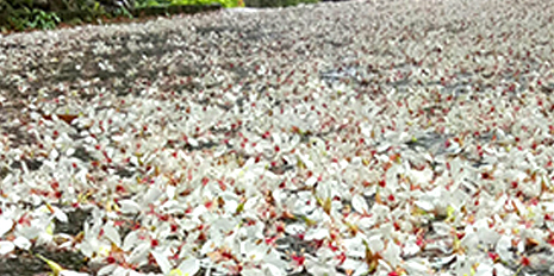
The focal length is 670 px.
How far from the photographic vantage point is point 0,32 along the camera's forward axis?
246 inches

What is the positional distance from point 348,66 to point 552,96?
142cm

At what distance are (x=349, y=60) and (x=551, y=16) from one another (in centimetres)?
206

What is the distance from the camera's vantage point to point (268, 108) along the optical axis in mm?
2661

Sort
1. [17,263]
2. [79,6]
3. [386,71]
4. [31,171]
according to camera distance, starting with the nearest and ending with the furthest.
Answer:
[17,263] → [31,171] → [386,71] → [79,6]

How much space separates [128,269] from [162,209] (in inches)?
10.9

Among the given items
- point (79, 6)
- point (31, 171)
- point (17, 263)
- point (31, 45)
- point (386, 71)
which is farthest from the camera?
point (79, 6)

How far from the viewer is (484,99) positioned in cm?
260

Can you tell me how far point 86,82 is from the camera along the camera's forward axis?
348cm

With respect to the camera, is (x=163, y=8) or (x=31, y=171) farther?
(x=163, y=8)

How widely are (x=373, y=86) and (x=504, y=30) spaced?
199cm

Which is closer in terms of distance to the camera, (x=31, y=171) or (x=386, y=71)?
(x=31, y=171)

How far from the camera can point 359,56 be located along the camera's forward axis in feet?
13.6

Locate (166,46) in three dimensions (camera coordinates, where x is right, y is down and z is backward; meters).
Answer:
(-0.79, -0.66, -4.96)

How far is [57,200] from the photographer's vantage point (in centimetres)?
164

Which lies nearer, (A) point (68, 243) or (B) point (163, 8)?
(A) point (68, 243)

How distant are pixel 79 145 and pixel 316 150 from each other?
79cm

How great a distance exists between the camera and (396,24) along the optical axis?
5.62 meters

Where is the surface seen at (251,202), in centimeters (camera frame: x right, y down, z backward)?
(-5, 14, -148)

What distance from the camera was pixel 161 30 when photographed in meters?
6.16

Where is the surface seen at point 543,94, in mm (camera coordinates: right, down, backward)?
(1108, -176, -2650)

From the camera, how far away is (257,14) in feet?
25.0

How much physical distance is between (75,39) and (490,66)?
3340 mm
